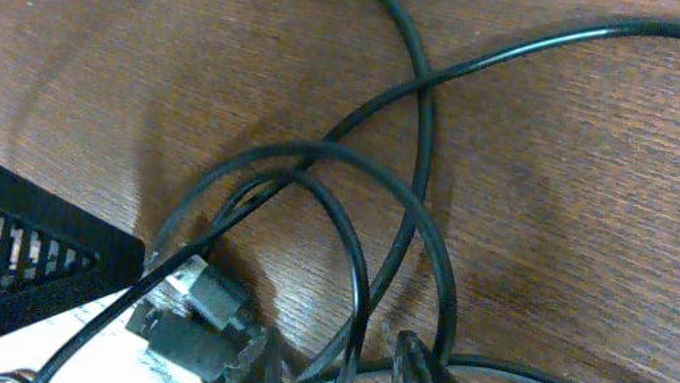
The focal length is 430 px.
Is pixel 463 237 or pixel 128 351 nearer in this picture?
pixel 463 237

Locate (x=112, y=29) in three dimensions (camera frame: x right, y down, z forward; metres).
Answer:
(-0.100, -0.071, 0.189)

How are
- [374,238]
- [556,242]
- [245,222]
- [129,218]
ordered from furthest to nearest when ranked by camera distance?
[129,218]
[245,222]
[374,238]
[556,242]

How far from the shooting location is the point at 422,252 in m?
0.117

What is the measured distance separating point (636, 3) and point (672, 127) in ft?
0.103

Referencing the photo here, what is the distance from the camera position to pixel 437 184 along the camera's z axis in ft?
0.386

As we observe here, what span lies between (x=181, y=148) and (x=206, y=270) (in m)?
0.050

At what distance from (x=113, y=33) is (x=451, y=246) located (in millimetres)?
171

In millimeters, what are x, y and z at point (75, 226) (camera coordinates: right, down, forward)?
(-78, 10, 127)

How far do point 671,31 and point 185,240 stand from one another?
0.153m

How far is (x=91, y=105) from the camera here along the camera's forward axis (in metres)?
0.189

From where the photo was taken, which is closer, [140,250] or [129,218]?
[140,250]

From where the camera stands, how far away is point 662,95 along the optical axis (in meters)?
0.097

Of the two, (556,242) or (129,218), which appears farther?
(129,218)

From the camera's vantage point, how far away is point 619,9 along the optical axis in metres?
0.103

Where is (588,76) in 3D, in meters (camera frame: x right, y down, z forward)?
(0.061, -0.028, 0.104)

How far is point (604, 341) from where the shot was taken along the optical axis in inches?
3.81

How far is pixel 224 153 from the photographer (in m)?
0.152

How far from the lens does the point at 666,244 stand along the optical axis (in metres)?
0.094

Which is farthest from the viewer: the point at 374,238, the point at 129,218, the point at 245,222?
the point at 129,218

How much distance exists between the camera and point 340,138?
0.132m

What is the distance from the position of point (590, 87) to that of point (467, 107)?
29mm

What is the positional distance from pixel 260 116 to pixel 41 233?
7.3 centimetres
